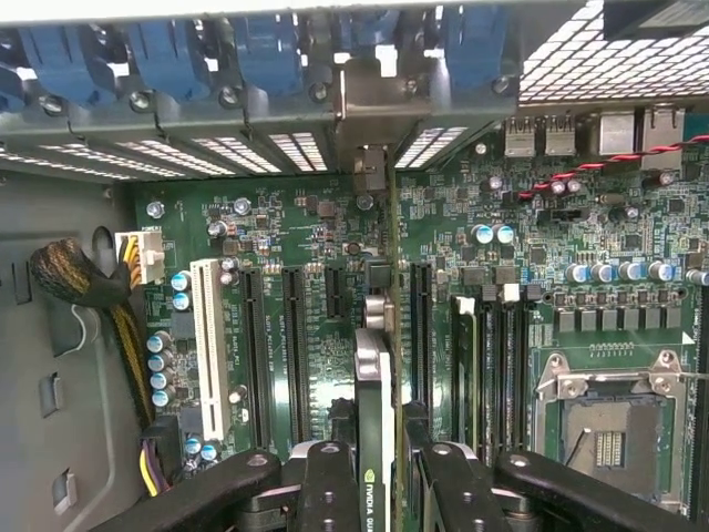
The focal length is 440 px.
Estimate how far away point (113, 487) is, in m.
0.195
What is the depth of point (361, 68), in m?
0.098
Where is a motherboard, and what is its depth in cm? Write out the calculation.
Position in the image: (550, 305)
Edges: (155, 285), (699, 332)
Span in the image = √((699 − 155)² + (332 − 285)²) = 546 px
Physical span ≈ 27.1 cm
Distance = focal length × physical span / span in the image = 440 × 27.1 / 546 = 21.8 cm
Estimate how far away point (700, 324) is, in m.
0.215
